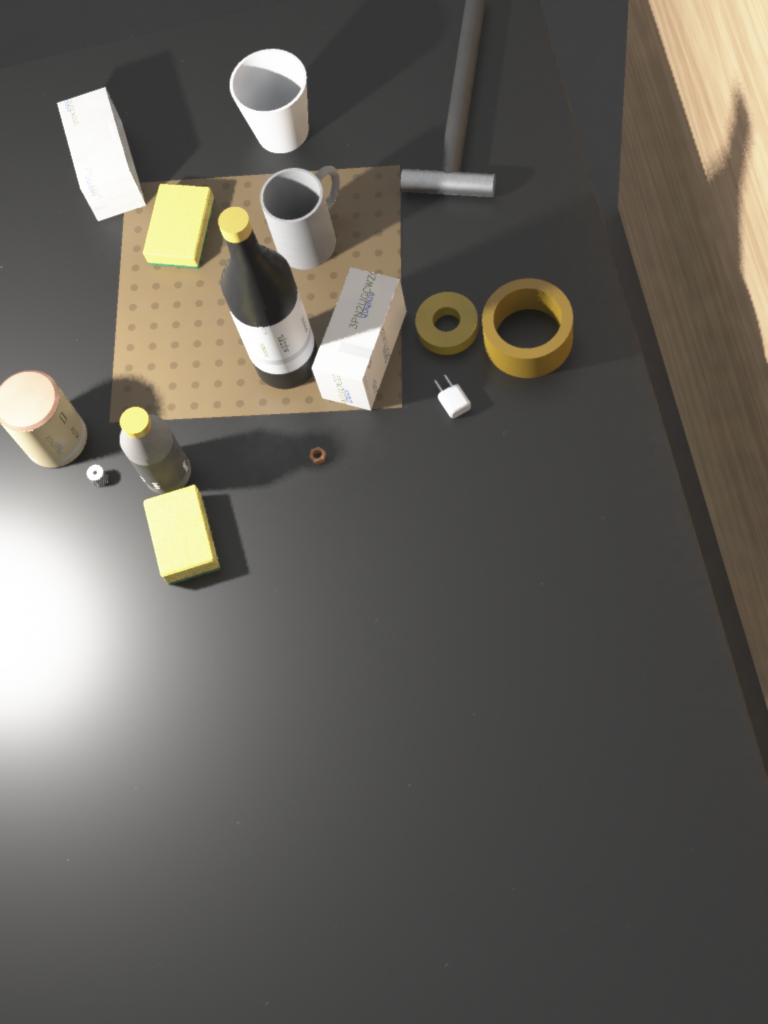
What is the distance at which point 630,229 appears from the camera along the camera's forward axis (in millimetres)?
2499

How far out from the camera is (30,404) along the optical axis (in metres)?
1.646

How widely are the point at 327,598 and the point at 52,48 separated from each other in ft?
5.371

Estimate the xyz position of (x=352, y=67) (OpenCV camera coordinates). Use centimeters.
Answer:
(-3.9, -55.6, 189.3)

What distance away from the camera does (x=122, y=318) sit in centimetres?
179.9

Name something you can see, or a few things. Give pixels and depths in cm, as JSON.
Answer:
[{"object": "mug", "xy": [294, 202], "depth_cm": 178.2}, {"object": "sponge", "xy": [179, 226], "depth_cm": 180.4}]

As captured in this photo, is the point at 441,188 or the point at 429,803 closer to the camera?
the point at 429,803

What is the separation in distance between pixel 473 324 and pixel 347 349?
158mm

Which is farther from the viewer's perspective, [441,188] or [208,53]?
[208,53]

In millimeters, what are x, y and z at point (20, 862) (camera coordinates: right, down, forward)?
(-379, 366, 1577)

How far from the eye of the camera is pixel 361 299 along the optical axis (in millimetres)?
1683

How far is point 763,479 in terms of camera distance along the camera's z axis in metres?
1.922

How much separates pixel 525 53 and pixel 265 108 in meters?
0.329

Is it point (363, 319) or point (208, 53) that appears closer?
point (363, 319)

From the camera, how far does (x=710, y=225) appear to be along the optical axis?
189.8cm

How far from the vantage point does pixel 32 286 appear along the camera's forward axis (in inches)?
72.08

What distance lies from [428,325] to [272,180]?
0.243 meters

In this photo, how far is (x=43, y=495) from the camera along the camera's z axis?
172.8 centimetres
